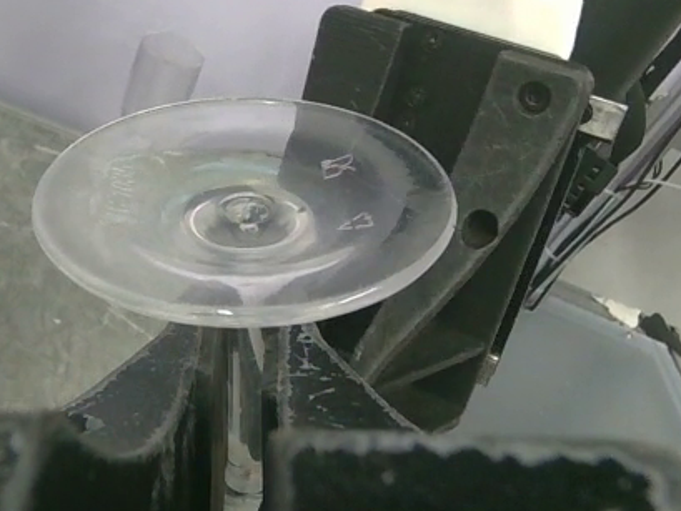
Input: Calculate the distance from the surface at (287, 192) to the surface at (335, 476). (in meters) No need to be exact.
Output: ~0.10 meters
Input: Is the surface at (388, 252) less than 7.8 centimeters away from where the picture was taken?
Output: nope
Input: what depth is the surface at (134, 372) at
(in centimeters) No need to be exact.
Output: ~9 centimeters
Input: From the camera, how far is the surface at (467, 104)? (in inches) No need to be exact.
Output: ~7 inches
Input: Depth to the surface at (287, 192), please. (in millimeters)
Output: ~129 millimeters
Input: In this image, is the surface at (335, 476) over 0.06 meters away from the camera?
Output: nope
